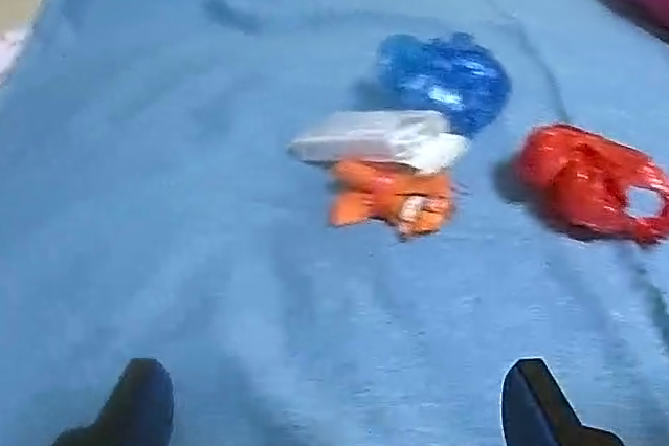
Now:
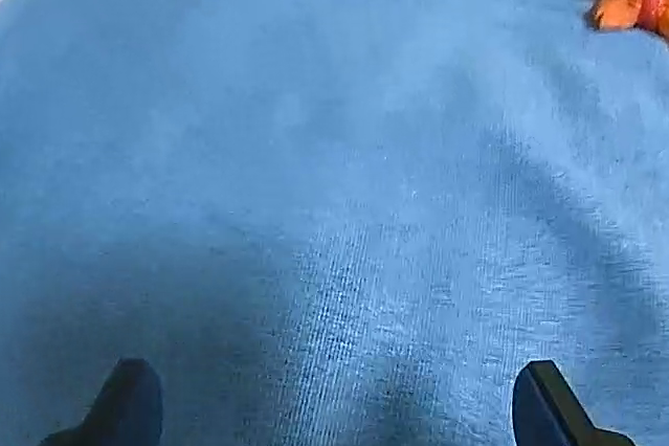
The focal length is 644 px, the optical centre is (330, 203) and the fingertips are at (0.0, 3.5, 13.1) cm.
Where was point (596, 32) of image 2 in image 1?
[333, 229]
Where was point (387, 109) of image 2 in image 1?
[148, 320]
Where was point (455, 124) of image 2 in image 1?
[187, 338]
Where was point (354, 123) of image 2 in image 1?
[123, 334]
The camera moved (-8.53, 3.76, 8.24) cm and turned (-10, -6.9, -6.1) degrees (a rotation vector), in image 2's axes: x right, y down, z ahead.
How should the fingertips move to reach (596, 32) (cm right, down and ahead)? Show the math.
In image 1: (333, 229)
Lens distortion: too large to triangulate
Estimated depth ≈ 29.7 cm
Right of the camera ≈ 13.4 cm
Down from the camera ≈ -8.6 cm
Offset = (right, down, depth) - fingertips = (13.4, -8.6, 29.7) - (0.0, 3.5, 13.1) = (13.4, -12.1, 16.6) cm
Between the fingers? no
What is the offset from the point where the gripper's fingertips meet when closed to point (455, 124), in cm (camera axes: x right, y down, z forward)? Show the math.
In image 1: (187, 338)
Lens distortion: small
Without the rotation = (187, 338) rotated by (10, 6.9, 6.1) degrees = (262, 211)
Parallax in x = 262 - 455 = -193 px
Pixels from centre = 262 - 330 = -68 px
Depth = (focal length · move right - pixels from centre · move ahead) / parallax = (644 · (-8.53) - (-68) · 8.24) / (-193) = (-5493.32 - (-560.32)) / (-193) = -4933 / (-193) = 25.6 cm
Right of the camera ≈ 5.1 cm
Down from the camera ≈ -3.2 cm
Offset = (right, down, depth) - fingertips = (5.1, -3.2, 25.6) - (0.0, 3.5, 13.1) = (5.1, -6.7, 12.5) cm
Between the fingers? no
